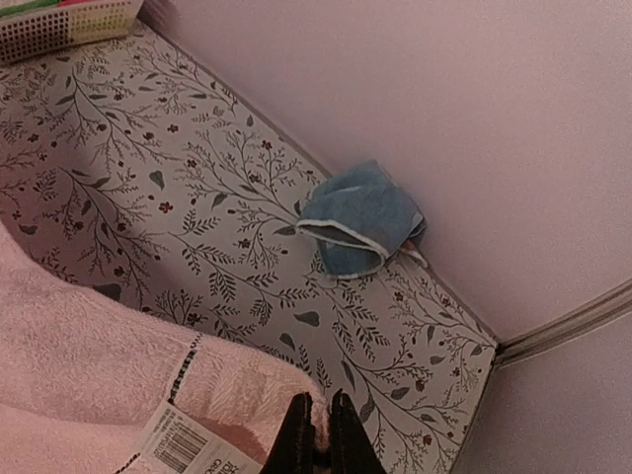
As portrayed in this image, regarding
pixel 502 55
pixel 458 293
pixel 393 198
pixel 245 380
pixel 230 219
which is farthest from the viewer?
pixel 458 293

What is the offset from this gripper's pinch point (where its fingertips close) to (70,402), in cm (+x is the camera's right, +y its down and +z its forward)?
(-13.4, 3.8, 3.8)

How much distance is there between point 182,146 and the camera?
437mm

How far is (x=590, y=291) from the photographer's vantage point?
1.230 feet

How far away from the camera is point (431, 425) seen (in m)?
0.367

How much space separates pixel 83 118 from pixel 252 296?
0.359 m

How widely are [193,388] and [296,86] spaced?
1.554 feet

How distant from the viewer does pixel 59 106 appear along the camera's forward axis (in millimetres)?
380

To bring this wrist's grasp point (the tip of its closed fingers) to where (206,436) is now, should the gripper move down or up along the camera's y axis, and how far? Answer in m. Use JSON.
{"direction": "down", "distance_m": 0.029}

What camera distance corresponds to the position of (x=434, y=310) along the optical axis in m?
0.469

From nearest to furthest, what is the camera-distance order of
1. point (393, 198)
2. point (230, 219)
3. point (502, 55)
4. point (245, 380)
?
point (245, 380), point (502, 55), point (230, 219), point (393, 198)

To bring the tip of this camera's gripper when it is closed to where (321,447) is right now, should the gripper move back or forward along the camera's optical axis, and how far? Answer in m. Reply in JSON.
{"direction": "back", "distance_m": 0.020}

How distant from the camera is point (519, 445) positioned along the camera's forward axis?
0.325 meters

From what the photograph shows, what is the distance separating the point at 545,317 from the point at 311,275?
0.382 metres

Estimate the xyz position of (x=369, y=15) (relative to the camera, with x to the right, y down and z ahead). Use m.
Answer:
(0.067, -0.283, 0.367)

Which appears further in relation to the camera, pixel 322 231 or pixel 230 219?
pixel 322 231

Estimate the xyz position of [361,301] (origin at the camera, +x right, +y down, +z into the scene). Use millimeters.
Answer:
(57, 86, 426)

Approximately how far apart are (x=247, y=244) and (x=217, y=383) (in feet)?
0.952

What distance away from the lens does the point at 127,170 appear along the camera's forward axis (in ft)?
1.254

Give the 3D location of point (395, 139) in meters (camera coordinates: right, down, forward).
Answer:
(0.108, -0.133, 0.449)

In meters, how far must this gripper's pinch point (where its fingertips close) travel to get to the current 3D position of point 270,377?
0.034

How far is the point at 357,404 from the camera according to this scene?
13.73 inches

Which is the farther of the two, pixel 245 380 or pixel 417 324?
pixel 417 324

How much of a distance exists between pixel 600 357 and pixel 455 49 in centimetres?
43.9

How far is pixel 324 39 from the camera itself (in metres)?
0.421

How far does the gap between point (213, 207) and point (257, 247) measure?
7.5 cm

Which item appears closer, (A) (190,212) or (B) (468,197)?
(A) (190,212)
